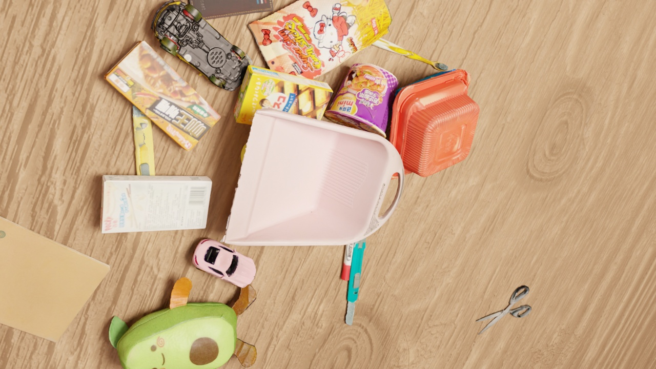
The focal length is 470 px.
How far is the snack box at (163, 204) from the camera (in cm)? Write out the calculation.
Endpoints: (101, 204), (209, 204)
Actual size ≈ 16.5 cm
Size in pixels = 209 - 101 = 108 px
Depth = focal length × actual size / size in pixels = 470 × 16.5 / 108 = 71.8 cm
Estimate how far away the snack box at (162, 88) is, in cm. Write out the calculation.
Endpoints: (123, 57), (203, 136)
Actual size ≈ 16.4 cm
Size in pixels = √((203 - 123)² + (136 - 57)²) = 112 px
Depth = focal length × actual size / size in pixels = 470 × 16.4 / 112 = 68.8 cm
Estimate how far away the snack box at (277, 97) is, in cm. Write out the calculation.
Endpoints: (238, 92), (323, 113)
Actual size ≈ 13.9 cm
Size in pixels = √((323 - 238)² + (113 - 92)²) = 88 px
Depth = focal length × actual size / size in pixels = 470 × 13.9 / 88 = 74.2 cm
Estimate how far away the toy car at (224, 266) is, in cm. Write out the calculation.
Endpoints: (194, 249), (254, 276)
Actual size ≈ 11.2 cm
Size in pixels = √((254 - 194)² + (276 - 249)²) = 66 px
Depth = focal length × actual size / size in pixels = 470 × 11.2 / 66 = 79.8 cm
